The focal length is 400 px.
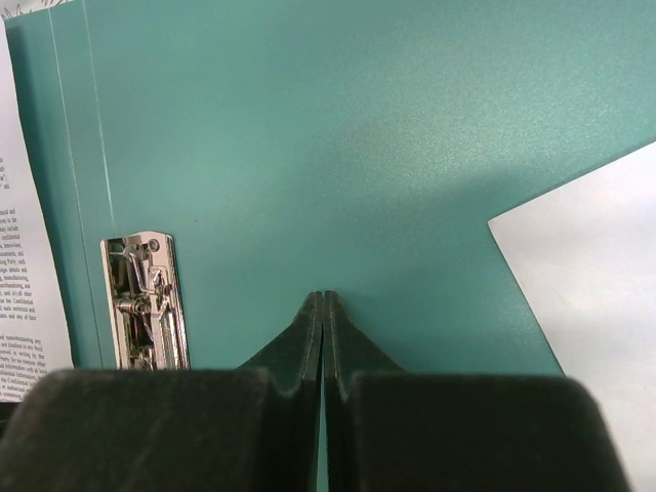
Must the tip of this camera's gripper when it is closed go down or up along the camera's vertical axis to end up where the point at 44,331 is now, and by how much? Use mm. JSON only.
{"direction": "down", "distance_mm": 24}

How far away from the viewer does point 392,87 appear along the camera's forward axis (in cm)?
13.3

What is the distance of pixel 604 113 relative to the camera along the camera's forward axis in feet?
0.37

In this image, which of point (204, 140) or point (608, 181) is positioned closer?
point (608, 181)

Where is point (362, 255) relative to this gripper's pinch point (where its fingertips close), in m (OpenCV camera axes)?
(0.014, -0.017, -0.005)

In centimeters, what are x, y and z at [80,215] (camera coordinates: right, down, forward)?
(-11.9, -1.7, 19.1)

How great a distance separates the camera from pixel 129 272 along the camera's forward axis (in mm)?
182

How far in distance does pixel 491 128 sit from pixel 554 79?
2.1 centimetres

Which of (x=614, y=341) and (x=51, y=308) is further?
(x=51, y=308)

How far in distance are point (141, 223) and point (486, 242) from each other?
0.467 ft

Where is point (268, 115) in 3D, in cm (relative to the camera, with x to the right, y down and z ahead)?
(-2.2, -5.0, 15.0)

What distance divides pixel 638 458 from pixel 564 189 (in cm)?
8.6

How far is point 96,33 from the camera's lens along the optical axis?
173 millimetres

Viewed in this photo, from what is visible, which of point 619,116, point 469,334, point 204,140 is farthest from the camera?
point 204,140

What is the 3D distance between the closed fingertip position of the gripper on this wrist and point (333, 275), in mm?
11

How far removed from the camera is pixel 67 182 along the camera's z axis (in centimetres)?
19.1

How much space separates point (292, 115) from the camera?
14.6 centimetres

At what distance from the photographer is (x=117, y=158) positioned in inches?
7.01

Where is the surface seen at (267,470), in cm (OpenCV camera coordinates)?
(-0.6, 2.2, 4.0)

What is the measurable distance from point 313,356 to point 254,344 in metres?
0.09

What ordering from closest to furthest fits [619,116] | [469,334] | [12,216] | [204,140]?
[619,116] → [469,334] → [204,140] → [12,216]

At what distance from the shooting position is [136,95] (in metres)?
0.17

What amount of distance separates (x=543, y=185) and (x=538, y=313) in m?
0.04

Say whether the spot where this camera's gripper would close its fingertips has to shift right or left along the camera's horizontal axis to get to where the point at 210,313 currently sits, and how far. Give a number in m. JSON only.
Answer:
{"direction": "left", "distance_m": 0.049}

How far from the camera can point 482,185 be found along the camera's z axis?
0.419 ft

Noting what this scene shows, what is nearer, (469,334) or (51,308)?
(469,334)

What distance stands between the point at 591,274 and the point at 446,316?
0.04 m
